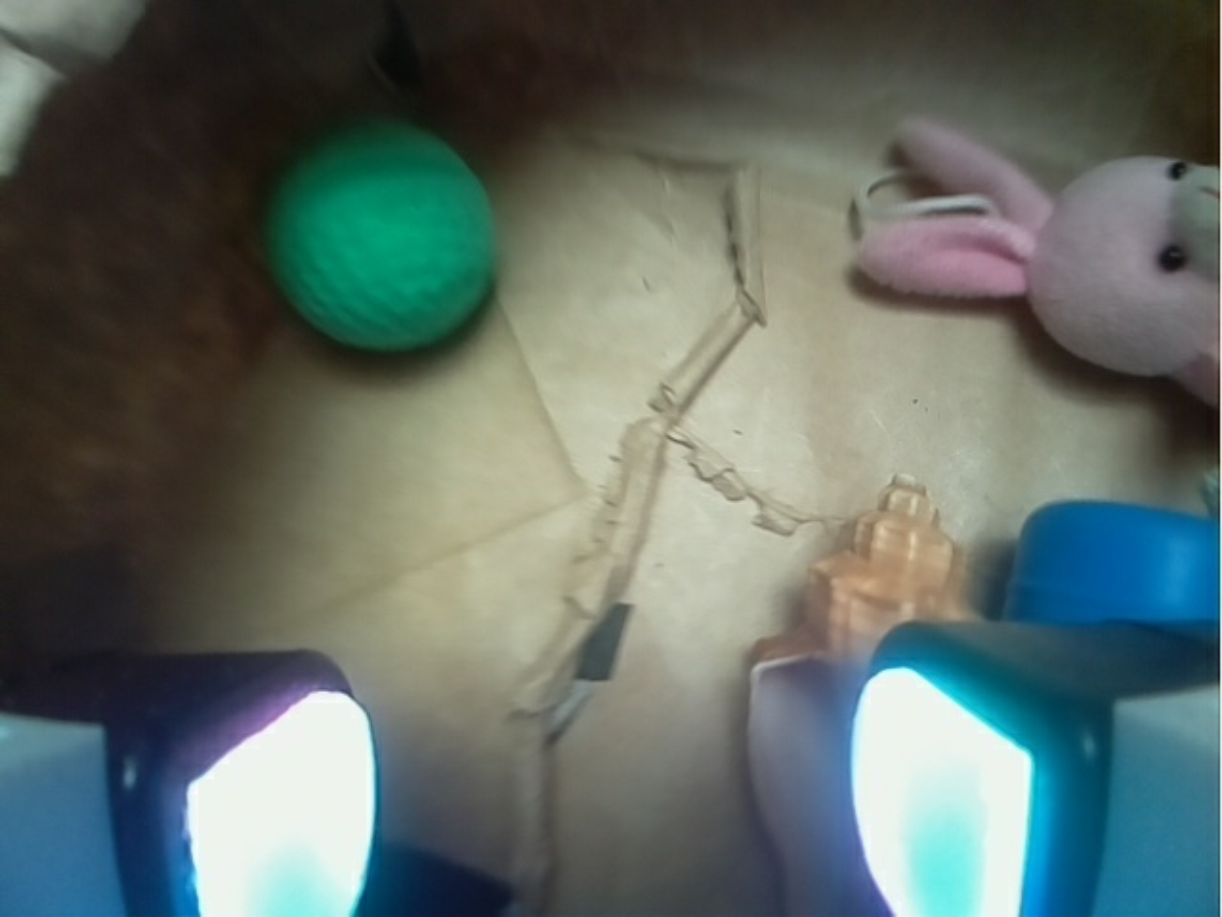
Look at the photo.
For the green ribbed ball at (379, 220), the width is 3.8 centimetres.
